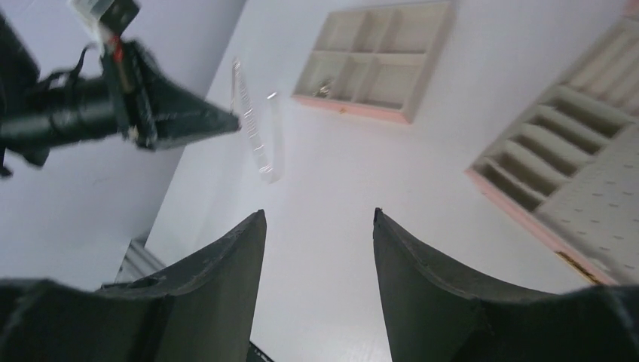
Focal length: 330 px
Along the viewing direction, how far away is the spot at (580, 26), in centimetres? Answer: The camera is 35 centimetres from the spot at (580, 26).
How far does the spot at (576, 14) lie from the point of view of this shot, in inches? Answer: 14 inches from the camera.
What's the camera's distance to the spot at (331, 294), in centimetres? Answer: About 43 centimetres from the camera.
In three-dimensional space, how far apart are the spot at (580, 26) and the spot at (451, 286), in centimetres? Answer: About 42 centimetres, straight-line.
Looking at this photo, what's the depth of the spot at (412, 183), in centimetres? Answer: The depth is 41 centimetres.
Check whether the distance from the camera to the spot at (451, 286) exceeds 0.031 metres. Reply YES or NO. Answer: YES
